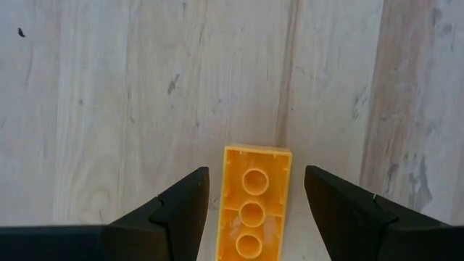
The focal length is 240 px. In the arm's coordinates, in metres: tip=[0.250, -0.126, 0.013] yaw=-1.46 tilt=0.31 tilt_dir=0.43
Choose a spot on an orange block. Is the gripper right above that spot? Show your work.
Orange block: at (253, 205)
Where the gripper would land: (255, 170)
Gap right in the picture ≈ -0.002 m
Gap up in the picture ≈ -0.017 m
Picture right, in the arm's axes = (cos(yaw), sin(yaw)) = (cos(-1.46), sin(-1.46)) = (0.111, -0.994)
Picture up, in the arm's axes = (-sin(yaw), cos(yaw)) = (0.994, 0.111)
Move = gap right * picture right + gap up * picture up = -0.002 * (0.111, -0.994) + (-0.017) * (0.994, 0.111) = (-0.017, 0.000) m
New position = tip + move = (0.250, -0.126) + (-0.017, 0.000) = (0.233, -0.126) m
Length of the move = sqrt((-0.017)^2 + 0.000^2) = 0.017 m
Lined up (within 0.02 m)? 0.017 < 0.02, so yes
